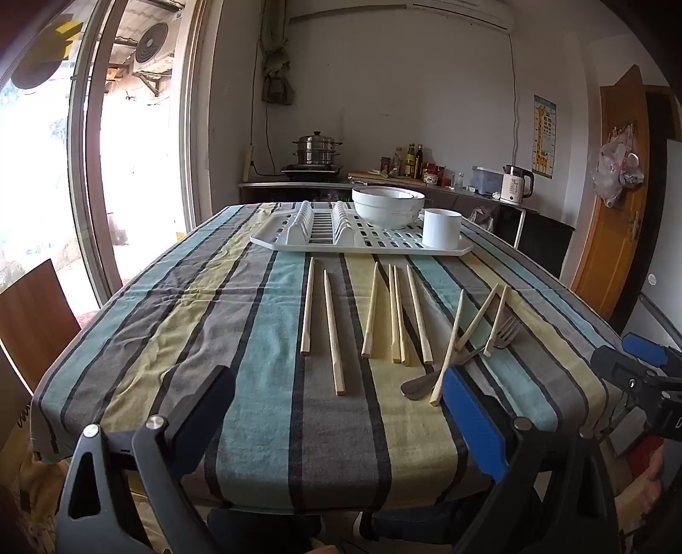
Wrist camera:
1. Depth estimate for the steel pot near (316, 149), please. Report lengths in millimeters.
1391mm
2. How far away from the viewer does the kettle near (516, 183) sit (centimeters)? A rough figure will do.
116cm
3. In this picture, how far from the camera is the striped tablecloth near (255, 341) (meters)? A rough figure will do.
0.22m
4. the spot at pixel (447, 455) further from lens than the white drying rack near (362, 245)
Nope
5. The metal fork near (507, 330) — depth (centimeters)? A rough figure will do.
24cm
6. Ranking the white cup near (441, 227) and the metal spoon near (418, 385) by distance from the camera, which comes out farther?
The white cup
